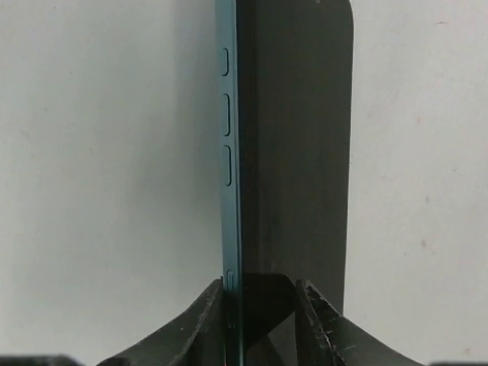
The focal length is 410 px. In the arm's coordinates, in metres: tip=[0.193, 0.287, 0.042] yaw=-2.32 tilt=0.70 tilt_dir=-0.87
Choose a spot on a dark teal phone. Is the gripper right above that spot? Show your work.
Dark teal phone: at (291, 150)
Where the gripper would land: (261, 290)
Offset right in the image ≈ 0.012 m
Offset up in the image ≈ 0.051 m
Image right, in the arm's axes = (cos(yaw), sin(yaw)) = (cos(-2.32), sin(-2.32)) = (-0.681, -0.732)
Image up, in the arm's axes = (-sin(yaw), cos(yaw)) = (0.732, -0.681)
Move = offset right * image right + offset up * image up = 0.012 * (-0.681, -0.732) + 0.051 * (0.732, -0.681) = (0.029, -0.044) m
Target = tip + move = (0.193, 0.287) + (0.029, -0.044) = (0.222, 0.243) m
Length of the move = sqrt(0.029^2 + (-0.044)^2) = 0.053 m
Lined up (within 0.02 m)? 0.053 >= 0.02, so no
